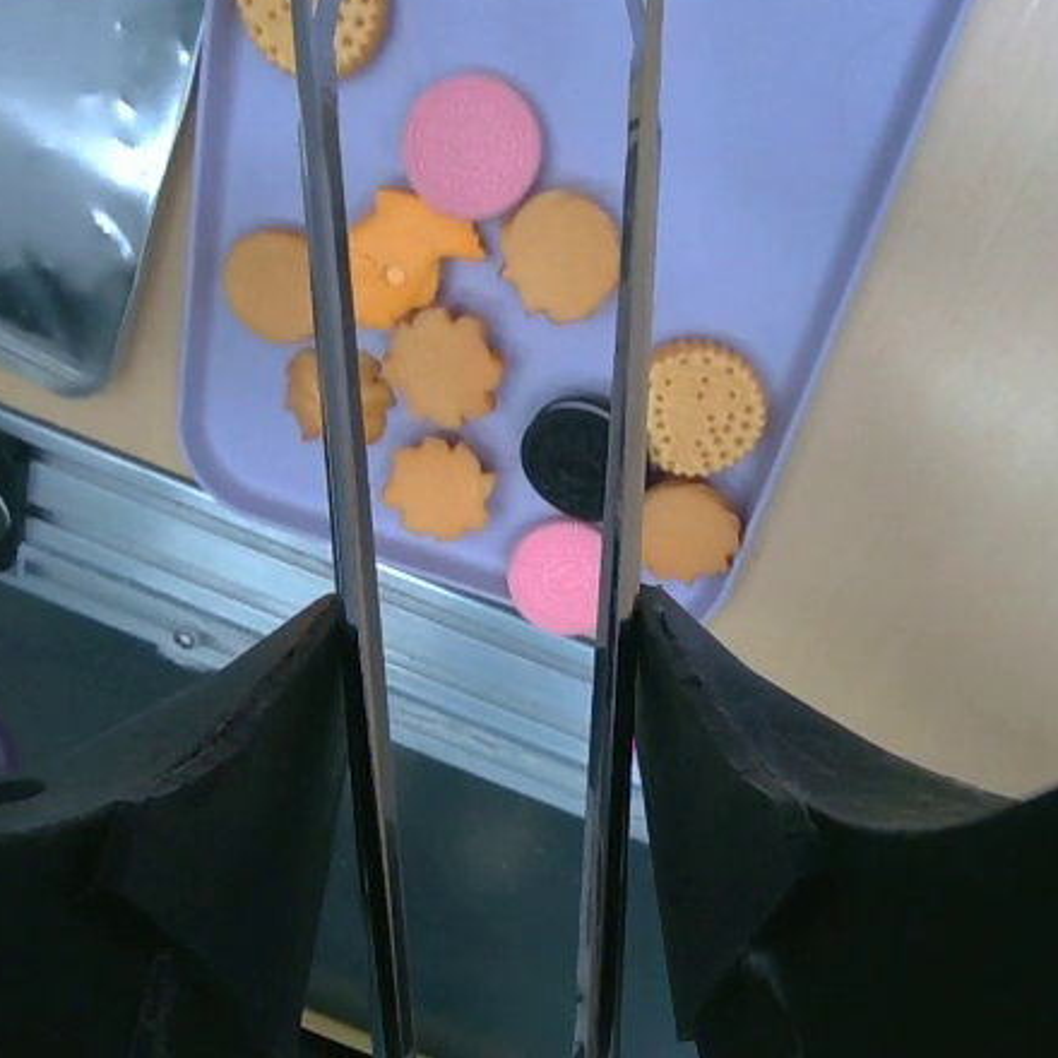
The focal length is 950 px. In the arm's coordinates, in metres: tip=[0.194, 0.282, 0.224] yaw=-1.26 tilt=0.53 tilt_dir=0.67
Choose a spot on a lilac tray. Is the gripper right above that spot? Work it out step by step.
Lilac tray: pixel (813, 20)
Going straight down, the gripper lands at: (628, 334)
Offset right in the image ≈ 0.053 m
Offset up in the image ≈ 0.095 m
Image right, in the arm's axes = (cos(yaw), sin(yaw)) = (cos(-1.26), sin(-1.26)) = (0.306, -0.952)
Image up, in the arm's axes = (-sin(yaw), cos(yaw)) = (0.952, 0.306)
Move = offset right × image right + offset up × image up = 0.053 × (0.306, -0.952) + 0.095 × (0.952, 0.306) = (0.107, -0.021) m
Target = tip + move = (0.194, 0.282) + (0.107, -0.021) = (0.301, 0.261) m
Distance to move = √(0.107² + (-0.021)²) = 0.109 m
Lined up (within 0.02 m)? 0.109 ≥ 0.02, so no
